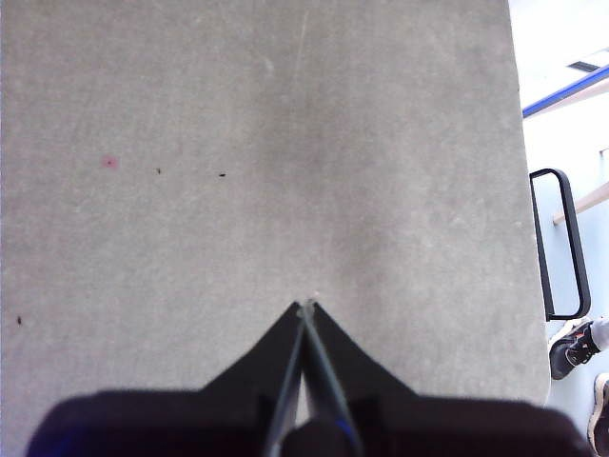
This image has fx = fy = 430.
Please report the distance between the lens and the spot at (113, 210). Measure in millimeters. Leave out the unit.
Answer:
336
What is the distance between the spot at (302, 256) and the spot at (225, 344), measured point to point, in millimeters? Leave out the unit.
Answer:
102
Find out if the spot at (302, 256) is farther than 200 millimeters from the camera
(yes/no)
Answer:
yes
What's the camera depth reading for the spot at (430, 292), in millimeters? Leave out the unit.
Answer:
449
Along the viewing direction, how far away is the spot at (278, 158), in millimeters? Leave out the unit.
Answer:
402
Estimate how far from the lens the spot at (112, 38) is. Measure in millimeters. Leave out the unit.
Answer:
358
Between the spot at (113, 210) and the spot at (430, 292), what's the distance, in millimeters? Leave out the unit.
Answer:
311
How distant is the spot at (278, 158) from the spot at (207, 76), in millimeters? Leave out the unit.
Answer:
95
